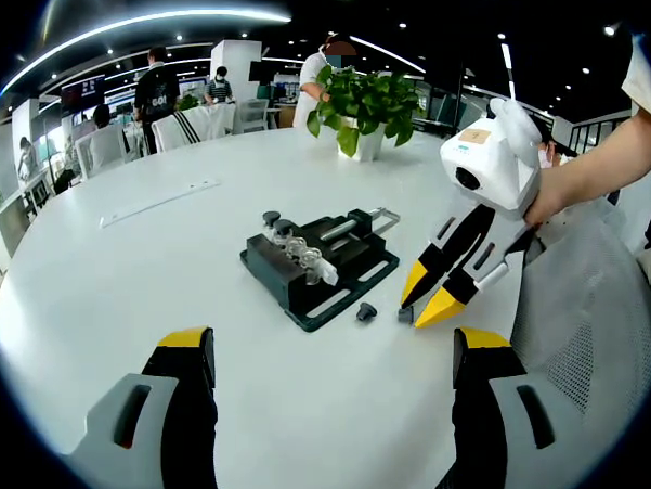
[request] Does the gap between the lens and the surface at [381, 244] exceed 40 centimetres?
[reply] no
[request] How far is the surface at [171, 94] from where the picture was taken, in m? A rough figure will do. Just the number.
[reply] 1.37
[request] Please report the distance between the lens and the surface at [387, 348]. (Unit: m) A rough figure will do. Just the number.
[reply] 0.19
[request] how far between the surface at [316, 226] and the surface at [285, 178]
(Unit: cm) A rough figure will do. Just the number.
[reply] 24
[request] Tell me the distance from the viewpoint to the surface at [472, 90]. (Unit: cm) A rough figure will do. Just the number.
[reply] 371
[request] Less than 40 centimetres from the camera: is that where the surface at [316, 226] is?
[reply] yes
